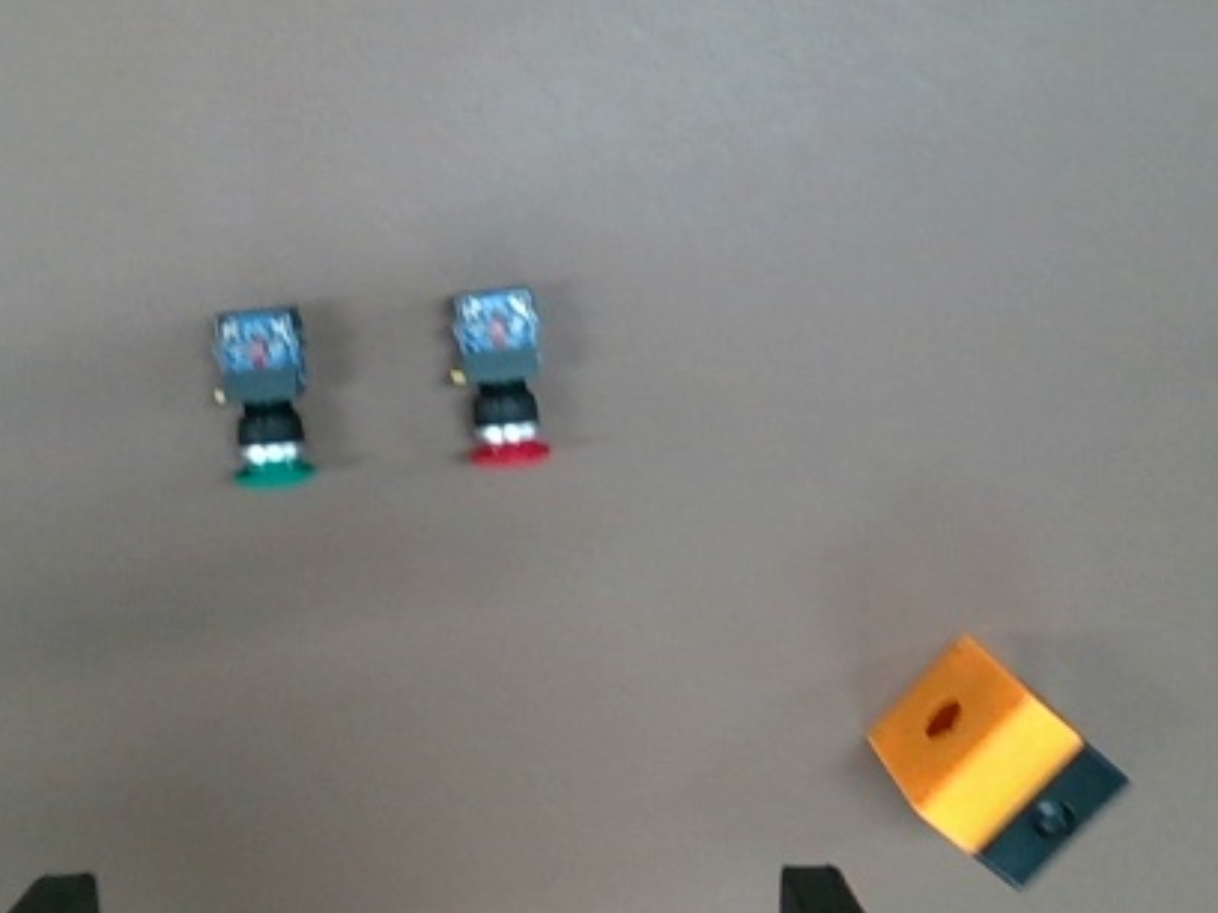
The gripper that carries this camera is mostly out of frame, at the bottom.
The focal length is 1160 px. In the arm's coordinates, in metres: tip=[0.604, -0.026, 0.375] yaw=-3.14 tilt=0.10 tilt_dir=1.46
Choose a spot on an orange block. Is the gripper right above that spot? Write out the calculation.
Orange block: pixel (989, 759)
Where the gripper would land: (494, 432)
Error right in the image ~ 0.213 m
Error up in the image ~ -0.137 m
Image right, in the arm's axes = (cos(yaw), sin(yaw)) = (cos(-3.14), sin(-3.14)) = (-1.000, -0.002)
Image up, in the arm's axes = (-sin(yaw), cos(yaw)) = (0.002, -1.000)
Move = error right * image right + error up * image up = 0.213 * (-1.000, -0.002) + (-0.137) * (0.002, -1.000) = (-0.213, 0.137) m
New position = tip + move = (0.604, -0.026) + (-0.213, 0.137) = (0.391, 0.111) m
Length of the move = sqrt((-0.213)**2 + 0.137**2) = 0.253 m
Lined up (within 0.02 m)? 0.253 >= 0.02, so no
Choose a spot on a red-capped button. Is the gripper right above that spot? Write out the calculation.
Red-capped button: pixel (503, 368)
Where the gripper would land: (494, 432)
Error right in the image ~ 0.004 m
Error up in the image ~ 0.028 m
Image right, in the arm's axes = (cos(yaw), sin(yaw)) = (cos(-3.14), sin(-3.14)) = (-1.000, -0.002)
Image up, in the arm's axes = (-sin(yaw), cos(yaw)) = (0.002, -1.000)
Move = error right * image right + error up * image up = 0.004 * (-1.000, -0.002) + 0.028 * (0.002, -1.000) = (-0.004, -0.028) m
New position = tip + move = (0.604, -0.026) + (-0.004, -0.028) = (0.600, -0.054) m
Length of the move = sqrt((-0.004)**2 + (-0.028)**2) = 0.028 m
Lined up (within 0.02 m)? 0.028 >= 0.02, so no
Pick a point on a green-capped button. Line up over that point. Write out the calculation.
Green-capped button: pixel (264, 386)
Where the gripper would land: (494, 432)
Error right in the image ~ -0.099 m
Error up in the image ~ 0.021 m
Image right, in the arm's axes = (cos(yaw), sin(yaw)) = (cos(-3.14), sin(-3.14)) = (-1.000, -0.002)
Image up, in the arm's axes = (-sin(yaw), cos(yaw)) = (0.002, -1.000)
Move = error right * image right + error up * image up = -0.099 * (-1.000, -0.002) + 0.021 * (0.002, -1.000) = (0.099, -0.021) m
New position = tip + move = (0.604, -0.026) + (0.099, -0.021) = (0.703, -0.047) m
Length of the move = sqrt(0.099**2 + (-0.021)**2) = 0.101 m
Already lined up (within 0.02 m)? 0.101 >= 0.02, so no
